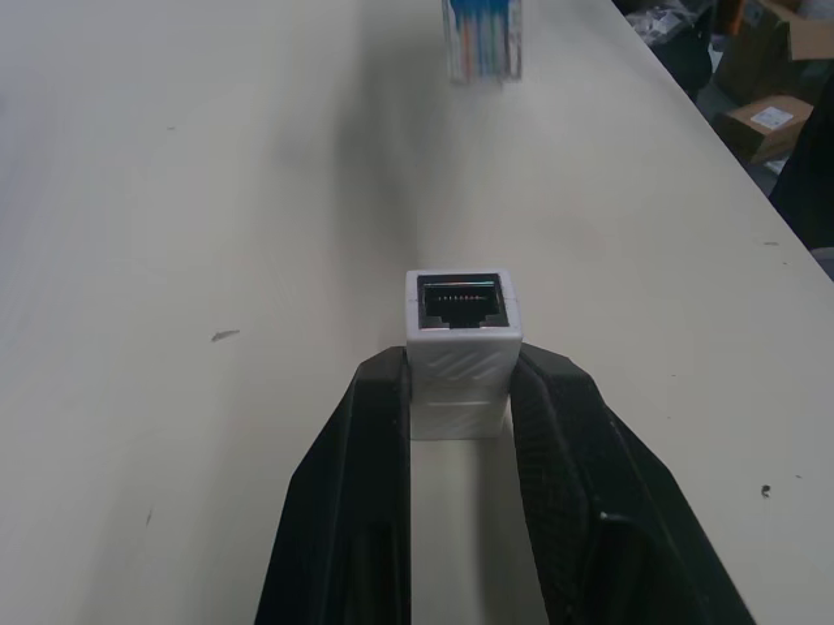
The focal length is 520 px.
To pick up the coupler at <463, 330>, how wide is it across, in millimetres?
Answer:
Roughly 19 millimetres.
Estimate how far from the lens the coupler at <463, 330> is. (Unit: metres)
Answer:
Roughly 0.088 metres.
